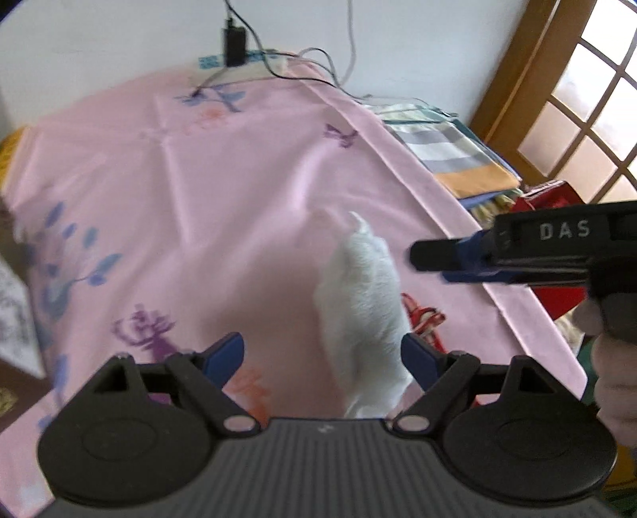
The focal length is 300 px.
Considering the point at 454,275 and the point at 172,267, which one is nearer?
the point at 454,275

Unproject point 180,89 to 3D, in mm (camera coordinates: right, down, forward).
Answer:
(-246, -291, 384)

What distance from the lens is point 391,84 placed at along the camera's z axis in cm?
76.7

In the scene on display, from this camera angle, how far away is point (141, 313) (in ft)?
0.642

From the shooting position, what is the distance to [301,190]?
0.293m

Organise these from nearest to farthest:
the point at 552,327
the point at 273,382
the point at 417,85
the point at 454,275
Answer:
1. the point at 454,275
2. the point at 273,382
3. the point at 552,327
4. the point at 417,85

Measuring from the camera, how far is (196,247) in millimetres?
236

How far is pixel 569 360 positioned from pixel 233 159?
44.4 centimetres

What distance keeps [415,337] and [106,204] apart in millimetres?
311

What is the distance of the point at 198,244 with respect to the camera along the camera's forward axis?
23.8 cm

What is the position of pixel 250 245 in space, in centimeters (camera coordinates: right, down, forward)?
(-6.6, -1.7, 24.5)

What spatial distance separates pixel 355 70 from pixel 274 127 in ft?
1.588

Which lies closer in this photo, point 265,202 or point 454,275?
point 454,275

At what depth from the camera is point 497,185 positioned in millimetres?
543

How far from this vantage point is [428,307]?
0.806ft

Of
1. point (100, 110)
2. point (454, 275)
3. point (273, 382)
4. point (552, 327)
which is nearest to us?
point (454, 275)

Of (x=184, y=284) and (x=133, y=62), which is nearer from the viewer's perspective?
(x=184, y=284)

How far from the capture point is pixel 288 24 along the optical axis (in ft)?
1.537

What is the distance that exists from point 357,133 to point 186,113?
24.5 centimetres

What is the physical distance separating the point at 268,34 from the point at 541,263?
64.0cm

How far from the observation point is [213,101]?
0.372 m

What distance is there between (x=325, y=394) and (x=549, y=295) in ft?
1.218

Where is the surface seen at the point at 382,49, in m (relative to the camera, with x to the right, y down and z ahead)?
(0.147, -0.587, 0.640)
